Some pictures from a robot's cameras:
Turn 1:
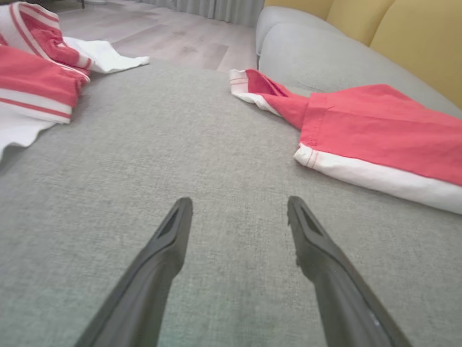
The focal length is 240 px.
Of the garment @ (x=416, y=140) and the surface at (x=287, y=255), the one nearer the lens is the surface at (x=287, y=255).
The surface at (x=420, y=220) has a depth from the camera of 182 mm.
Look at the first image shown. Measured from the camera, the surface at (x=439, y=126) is 215 mm away.
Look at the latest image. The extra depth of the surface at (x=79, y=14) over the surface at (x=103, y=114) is 1919 mm.
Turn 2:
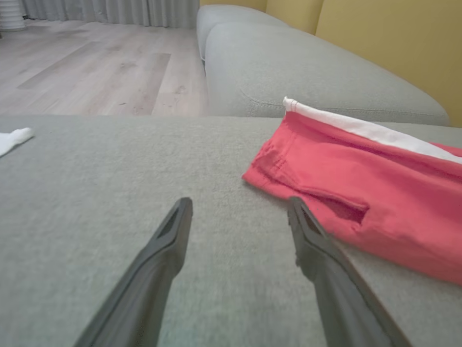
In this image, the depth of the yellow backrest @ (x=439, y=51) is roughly 642 mm.
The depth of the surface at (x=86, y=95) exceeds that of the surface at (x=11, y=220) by 1084 mm.
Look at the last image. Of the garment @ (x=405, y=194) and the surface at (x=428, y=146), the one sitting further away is the surface at (x=428, y=146).
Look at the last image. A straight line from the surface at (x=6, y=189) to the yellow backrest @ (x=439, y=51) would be 950 mm long.
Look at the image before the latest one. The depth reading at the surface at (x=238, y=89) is 304 mm.
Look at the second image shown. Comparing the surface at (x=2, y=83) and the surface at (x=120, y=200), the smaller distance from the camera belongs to the surface at (x=120, y=200).
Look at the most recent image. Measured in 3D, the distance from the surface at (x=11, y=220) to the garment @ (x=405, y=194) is 273 mm.
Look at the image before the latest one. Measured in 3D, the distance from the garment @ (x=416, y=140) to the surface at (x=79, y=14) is 2804 mm.
